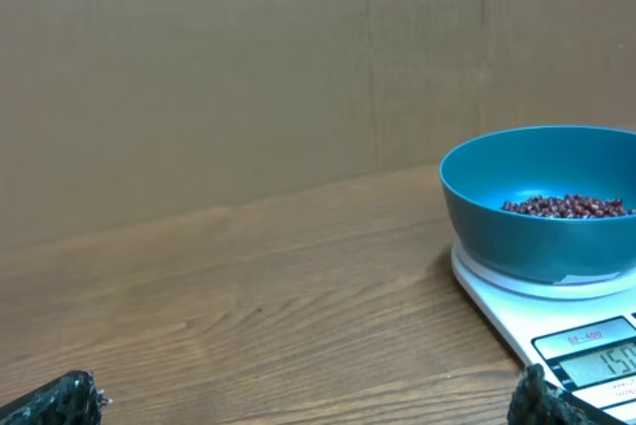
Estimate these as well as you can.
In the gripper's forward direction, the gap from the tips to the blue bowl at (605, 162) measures 11 inches.
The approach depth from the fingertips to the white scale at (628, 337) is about 6 inches.
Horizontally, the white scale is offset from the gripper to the right.
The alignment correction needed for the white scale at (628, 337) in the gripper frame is 8 inches to the right and 4 inches down.
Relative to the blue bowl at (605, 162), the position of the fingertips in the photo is lower.
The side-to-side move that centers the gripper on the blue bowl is 10 inches to the right.
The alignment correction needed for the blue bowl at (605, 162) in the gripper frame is 10 inches to the right and 1 inch down.
